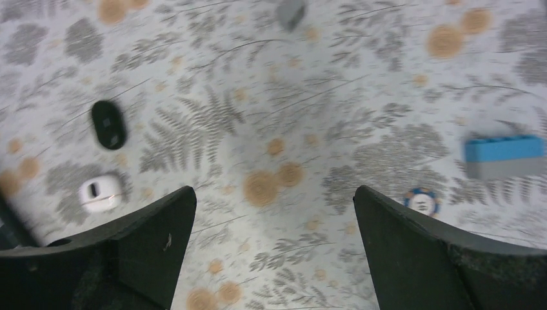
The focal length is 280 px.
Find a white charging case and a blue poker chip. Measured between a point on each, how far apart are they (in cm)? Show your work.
White charging case: pixel (99, 188), depth: about 35.7 cm
Blue poker chip: pixel (422, 201), depth: about 32.8 cm
Offset across the image: about 40.1 cm
Depth offset = 35.7 - 32.8 = 2.9 cm
Total distance = sqrt(offset across the image^2 + depth offset^2) = sqrt(40.1^2 + 2.9^2) = 40.2 cm
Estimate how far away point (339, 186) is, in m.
0.34
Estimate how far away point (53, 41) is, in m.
0.39
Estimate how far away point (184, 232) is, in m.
0.13
